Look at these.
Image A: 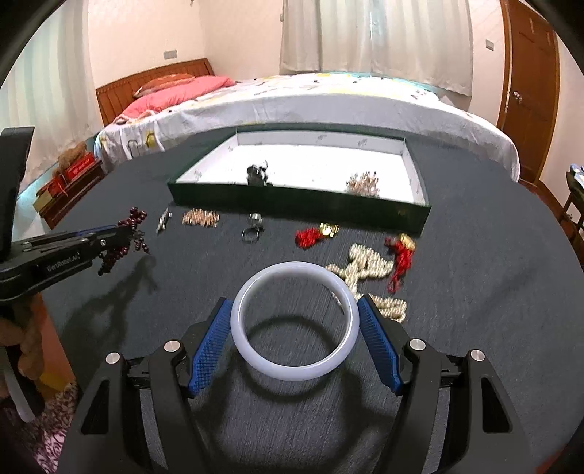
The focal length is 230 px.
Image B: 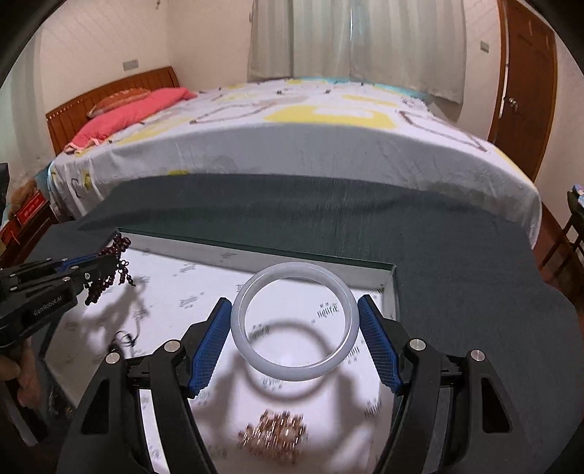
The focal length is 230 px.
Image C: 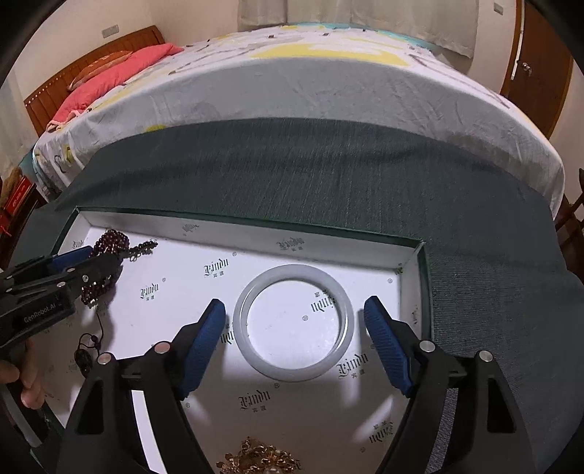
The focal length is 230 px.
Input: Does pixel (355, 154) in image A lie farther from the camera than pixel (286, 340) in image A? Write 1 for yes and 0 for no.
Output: 1
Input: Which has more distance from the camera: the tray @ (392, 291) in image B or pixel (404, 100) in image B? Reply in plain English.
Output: From the camera's viewpoint, the farther of pixel (404, 100) in image B and the tray @ (392, 291) in image B is pixel (404, 100) in image B.
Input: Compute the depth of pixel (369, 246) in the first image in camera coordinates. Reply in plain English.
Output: The estimated depth of pixel (369, 246) in the first image from the camera is 203 millimetres.
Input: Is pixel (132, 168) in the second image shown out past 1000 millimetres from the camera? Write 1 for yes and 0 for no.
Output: 0
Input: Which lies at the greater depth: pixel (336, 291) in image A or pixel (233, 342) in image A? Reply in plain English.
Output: Seen from the camera, of pixel (336, 291) in image A and pixel (233, 342) in image A the further one is pixel (233, 342) in image A.
